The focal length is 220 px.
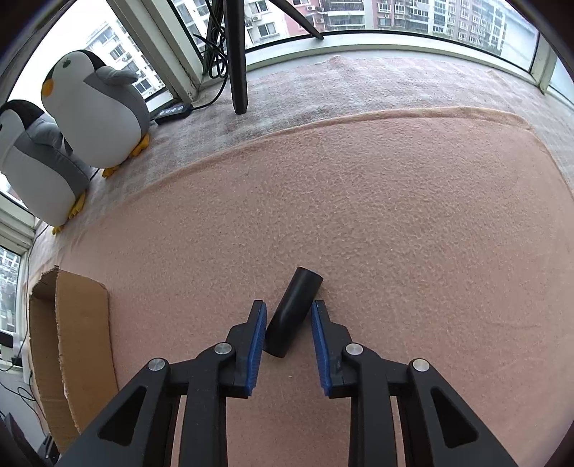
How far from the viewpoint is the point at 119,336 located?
0.491 ft

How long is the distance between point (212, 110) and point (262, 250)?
199 mm

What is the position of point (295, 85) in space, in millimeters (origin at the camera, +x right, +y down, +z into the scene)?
(9, -190, 206)

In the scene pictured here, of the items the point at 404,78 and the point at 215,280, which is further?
the point at 404,78

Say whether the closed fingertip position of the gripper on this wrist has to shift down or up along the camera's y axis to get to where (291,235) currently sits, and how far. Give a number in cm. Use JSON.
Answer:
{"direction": "up", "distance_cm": 4.6}

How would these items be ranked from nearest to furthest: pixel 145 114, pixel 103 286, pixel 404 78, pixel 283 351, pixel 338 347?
pixel 338 347, pixel 283 351, pixel 103 286, pixel 404 78, pixel 145 114

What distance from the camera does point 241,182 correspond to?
6.62 inches

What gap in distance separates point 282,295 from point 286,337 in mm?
27

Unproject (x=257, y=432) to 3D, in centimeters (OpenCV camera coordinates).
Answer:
(-2.0, 11.8, 10.6)

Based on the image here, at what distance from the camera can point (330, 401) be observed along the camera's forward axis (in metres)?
0.106

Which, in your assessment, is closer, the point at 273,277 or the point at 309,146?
the point at 273,277

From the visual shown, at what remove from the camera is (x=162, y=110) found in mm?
248

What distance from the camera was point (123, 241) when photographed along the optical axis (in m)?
0.182

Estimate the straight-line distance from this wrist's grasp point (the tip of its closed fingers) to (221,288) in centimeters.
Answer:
4.8

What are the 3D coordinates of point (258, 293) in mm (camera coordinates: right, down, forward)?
(-18, 27, 136)

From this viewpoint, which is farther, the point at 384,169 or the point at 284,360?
the point at 384,169

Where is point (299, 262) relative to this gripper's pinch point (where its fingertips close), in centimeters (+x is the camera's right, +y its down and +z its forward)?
(0.6, -2.8, 0.8)

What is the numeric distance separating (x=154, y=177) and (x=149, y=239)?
0.078 meters

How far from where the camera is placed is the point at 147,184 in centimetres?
20.4

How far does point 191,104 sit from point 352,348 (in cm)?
32.0

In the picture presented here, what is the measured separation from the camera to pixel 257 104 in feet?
0.676

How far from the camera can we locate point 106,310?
154mm

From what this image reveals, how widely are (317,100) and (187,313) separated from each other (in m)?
0.227

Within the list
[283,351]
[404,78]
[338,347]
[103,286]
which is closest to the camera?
[338,347]

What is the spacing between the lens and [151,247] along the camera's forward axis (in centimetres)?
16.9

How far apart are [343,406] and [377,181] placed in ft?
0.488

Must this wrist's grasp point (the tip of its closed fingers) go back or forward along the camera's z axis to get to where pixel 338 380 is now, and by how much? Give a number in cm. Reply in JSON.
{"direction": "back", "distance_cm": 6.3}
